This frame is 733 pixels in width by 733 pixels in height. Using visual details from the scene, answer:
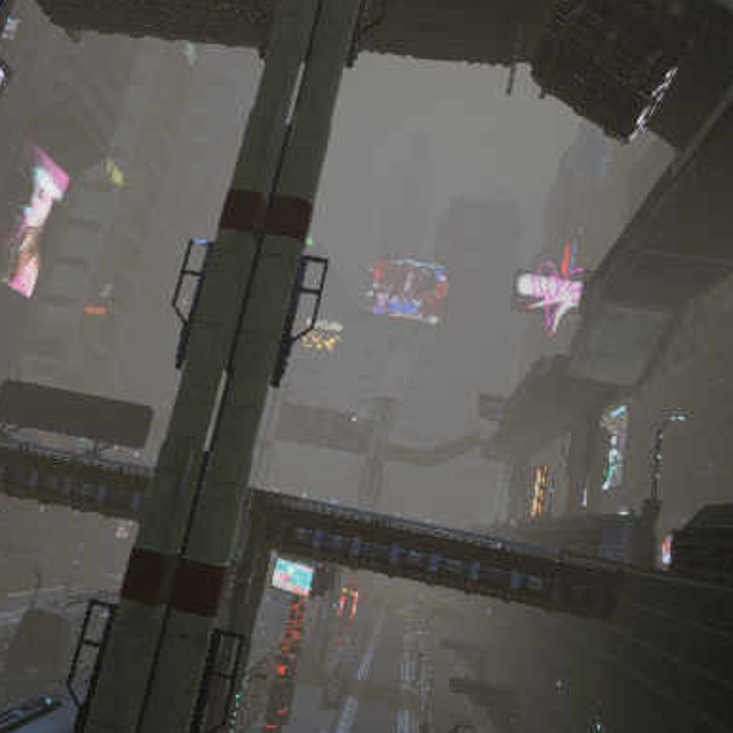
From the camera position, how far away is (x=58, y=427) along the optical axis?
92.4ft

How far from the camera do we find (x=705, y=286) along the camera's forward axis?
1202 inches

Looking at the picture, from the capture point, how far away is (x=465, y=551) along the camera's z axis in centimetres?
1997

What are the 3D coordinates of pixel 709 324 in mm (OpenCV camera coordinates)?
(23010, -2701, 41463)

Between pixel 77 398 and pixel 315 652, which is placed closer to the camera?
pixel 77 398

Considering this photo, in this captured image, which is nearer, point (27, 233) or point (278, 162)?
point (278, 162)

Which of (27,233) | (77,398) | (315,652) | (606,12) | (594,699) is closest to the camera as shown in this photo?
(606,12)

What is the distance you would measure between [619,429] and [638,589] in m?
42.1

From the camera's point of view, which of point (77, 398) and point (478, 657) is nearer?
point (77, 398)

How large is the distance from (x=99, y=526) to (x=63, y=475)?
46323 mm

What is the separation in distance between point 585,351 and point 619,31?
2207 centimetres

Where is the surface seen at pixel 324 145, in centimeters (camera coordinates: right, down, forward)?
(-110, -569, 1605)

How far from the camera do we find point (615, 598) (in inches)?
766

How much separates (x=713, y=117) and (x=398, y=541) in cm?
1693

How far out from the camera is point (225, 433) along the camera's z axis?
14.0 meters

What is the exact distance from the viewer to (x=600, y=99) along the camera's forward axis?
2014cm

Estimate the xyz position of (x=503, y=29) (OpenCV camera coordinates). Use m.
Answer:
(4.76, -11.70, 21.84)

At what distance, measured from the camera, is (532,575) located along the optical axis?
20384 millimetres

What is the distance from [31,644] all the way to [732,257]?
120ft

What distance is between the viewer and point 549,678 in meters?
26.9

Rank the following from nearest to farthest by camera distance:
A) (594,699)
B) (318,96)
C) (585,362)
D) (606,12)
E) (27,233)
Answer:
(318,96)
(606,12)
(594,699)
(585,362)
(27,233)

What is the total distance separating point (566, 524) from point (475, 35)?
22.7 metres

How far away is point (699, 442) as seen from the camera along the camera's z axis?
40652 millimetres
